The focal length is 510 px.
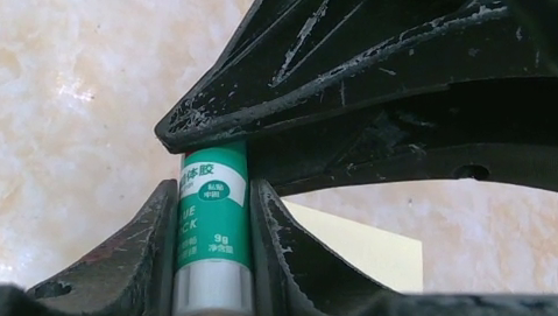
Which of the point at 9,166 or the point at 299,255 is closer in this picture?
the point at 299,255

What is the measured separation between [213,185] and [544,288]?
53.5 cm

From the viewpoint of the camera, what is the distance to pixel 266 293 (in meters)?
0.105

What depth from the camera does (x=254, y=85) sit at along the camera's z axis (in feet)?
0.445

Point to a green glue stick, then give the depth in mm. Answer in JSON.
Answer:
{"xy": [212, 215], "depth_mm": 123}

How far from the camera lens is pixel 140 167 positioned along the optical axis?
361 millimetres

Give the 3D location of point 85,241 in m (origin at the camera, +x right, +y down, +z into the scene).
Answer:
(-0.128, 0.055, 0.326)

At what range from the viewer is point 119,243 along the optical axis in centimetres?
9.6

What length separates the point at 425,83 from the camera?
11.9cm

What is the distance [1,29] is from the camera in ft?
1.097

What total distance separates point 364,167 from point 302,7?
49 millimetres

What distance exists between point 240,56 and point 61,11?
28.0 centimetres

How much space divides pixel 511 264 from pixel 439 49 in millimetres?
493

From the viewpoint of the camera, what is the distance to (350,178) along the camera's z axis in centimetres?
15.0

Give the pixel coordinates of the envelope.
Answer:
(354,250)

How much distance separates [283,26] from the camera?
14.4 centimetres

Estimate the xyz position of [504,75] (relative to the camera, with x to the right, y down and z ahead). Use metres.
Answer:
(0.048, -0.018, 0.112)

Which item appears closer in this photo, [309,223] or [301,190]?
[301,190]

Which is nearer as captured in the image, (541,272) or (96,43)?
(96,43)
